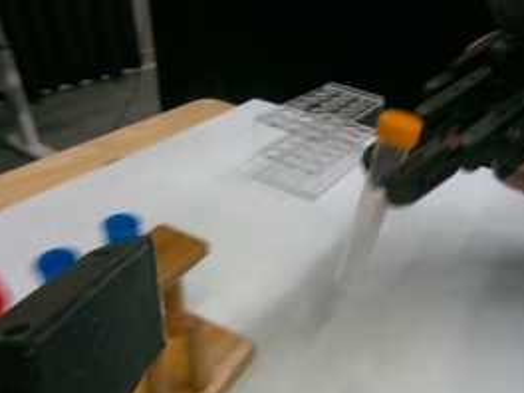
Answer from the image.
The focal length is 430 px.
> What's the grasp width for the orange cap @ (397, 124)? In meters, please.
0.021 meters
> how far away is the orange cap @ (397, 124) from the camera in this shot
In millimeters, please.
205 millimeters
